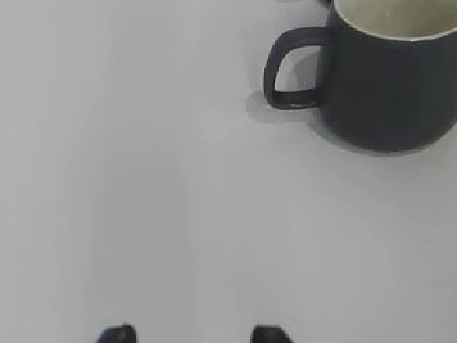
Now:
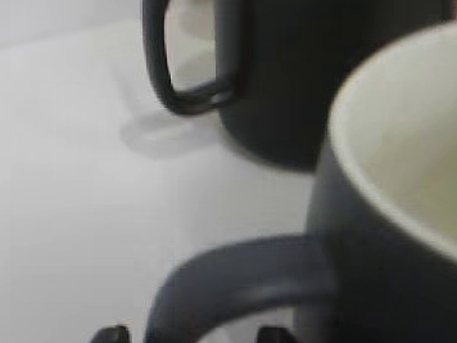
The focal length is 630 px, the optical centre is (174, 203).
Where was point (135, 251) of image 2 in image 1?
[265, 41]
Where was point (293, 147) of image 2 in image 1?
hidden
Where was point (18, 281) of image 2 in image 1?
[213, 47]
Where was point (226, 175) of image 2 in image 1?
[315, 14]
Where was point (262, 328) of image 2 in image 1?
on the gripper
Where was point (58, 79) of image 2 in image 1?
out of view
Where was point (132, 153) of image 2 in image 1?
out of view
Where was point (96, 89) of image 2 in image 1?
out of view
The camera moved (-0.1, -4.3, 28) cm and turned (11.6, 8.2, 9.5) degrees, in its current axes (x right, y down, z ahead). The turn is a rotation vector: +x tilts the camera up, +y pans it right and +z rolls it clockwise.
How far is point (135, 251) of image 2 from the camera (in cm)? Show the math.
Match in image 1: (265, 41)
Lens distortion: small
Corrected for the turn = (265, 41) rotated by (-11.6, -8.2, -9.5) degrees = (156, 167)
Parallax in y = 167 - 251 = -84 px
Pixels from centre = 167 - 203 = -36 px
Depth = (focal length * move down - pixels from centre * move ahead) / parallax = (630 * (-4.3) - (-36) * 28) / (-84) = (-2709 - (-1008)) / (-84) = -1701 / (-84) = 20.2 cm
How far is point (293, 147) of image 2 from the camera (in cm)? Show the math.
Match in image 1: hidden, so can't triangulate
Depth: about 22.3 cm
